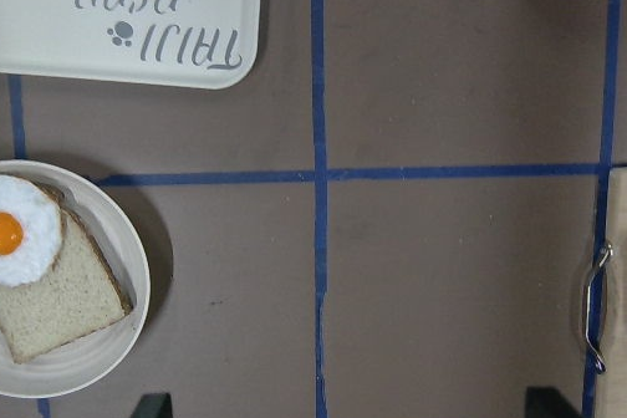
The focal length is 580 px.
Q: To line up the gripper with the fried egg at x=3, y=225, which way, right or left, should the fried egg at x=3, y=225 be moved in the camera's view?
A: Right.
Q: For a person standing where the camera is and facing the same way, which hand, left or right, is farther from the fried egg at x=3, y=225?
A: Right.
